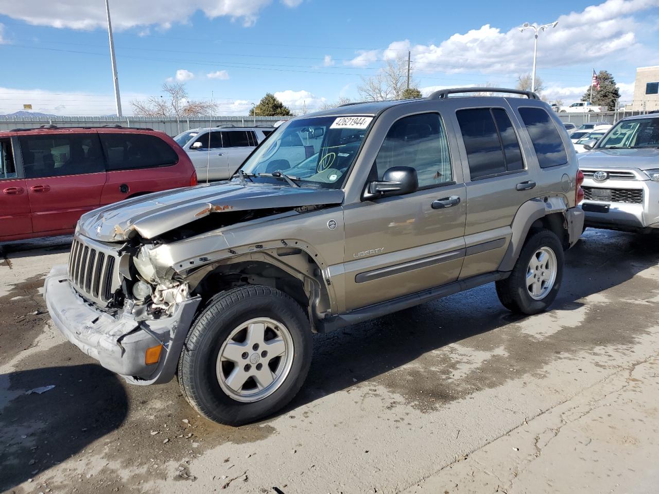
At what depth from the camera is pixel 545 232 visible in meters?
4.92

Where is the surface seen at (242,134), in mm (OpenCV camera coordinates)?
(-2611, -3386, 15359)

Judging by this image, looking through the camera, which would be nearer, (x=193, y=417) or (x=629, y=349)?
(x=193, y=417)

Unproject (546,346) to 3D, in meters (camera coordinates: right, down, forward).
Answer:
(1.86, 0.85, 4.36)

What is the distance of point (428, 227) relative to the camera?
12.9 ft

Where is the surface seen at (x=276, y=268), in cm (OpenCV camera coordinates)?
(-36, 14, 340)

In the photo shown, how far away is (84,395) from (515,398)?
300 centimetres

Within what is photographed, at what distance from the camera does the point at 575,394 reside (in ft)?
11.6

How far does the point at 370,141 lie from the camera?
3.74 meters

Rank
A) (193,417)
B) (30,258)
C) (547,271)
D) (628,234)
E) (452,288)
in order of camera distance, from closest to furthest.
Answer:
(193,417), (452,288), (547,271), (30,258), (628,234)

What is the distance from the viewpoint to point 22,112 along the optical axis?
27.1 meters

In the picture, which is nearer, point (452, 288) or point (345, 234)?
point (345, 234)

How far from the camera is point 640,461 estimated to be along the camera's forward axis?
282cm

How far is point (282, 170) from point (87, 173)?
4.86 m

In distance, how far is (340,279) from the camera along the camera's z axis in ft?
11.5

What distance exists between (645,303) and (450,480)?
3.94 meters

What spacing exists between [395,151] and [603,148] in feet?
20.6

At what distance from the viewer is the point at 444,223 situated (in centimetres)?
404

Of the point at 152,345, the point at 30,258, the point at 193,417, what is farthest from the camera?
the point at 30,258

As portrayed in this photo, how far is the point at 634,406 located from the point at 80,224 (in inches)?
164

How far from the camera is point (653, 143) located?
8031mm

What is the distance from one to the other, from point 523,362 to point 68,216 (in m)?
6.58

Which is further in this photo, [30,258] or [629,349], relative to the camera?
[30,258]
